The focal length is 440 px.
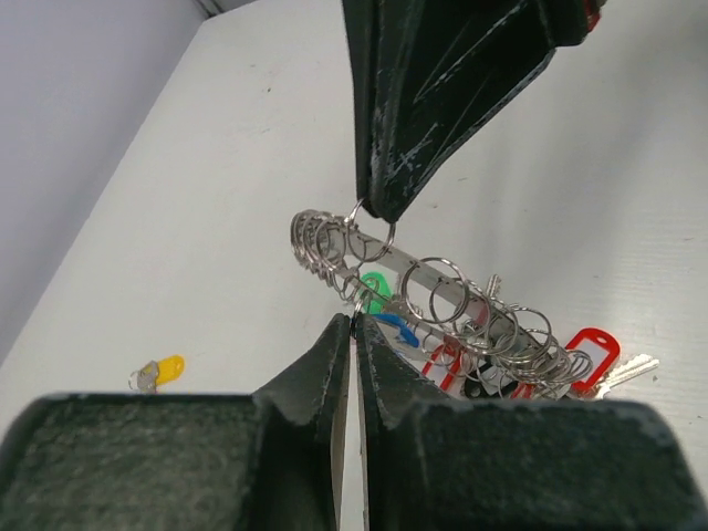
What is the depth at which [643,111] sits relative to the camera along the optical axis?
11.43 inches

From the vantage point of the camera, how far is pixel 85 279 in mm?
524

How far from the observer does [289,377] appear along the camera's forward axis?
89 millimetres

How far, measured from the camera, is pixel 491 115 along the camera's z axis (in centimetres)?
14.6

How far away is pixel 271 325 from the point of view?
1.163ft

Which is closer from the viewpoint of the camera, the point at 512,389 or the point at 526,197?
the point at 512,389

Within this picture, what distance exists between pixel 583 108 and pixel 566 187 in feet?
0.229

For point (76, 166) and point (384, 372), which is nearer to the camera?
point (384, 372)

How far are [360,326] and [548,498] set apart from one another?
0.099 meters

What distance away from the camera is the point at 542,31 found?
137 mm

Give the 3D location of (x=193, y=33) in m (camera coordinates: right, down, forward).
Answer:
(-0.283, -0.414, 0.753)

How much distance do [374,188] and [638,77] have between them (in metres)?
0.277

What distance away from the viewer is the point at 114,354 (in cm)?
43.2

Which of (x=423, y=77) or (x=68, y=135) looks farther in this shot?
(x=68, y=135)

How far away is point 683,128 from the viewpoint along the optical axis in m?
0.272

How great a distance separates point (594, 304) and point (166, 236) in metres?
0.426

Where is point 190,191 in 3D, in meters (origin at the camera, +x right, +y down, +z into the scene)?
(-0.191, -0.091, 0.505)
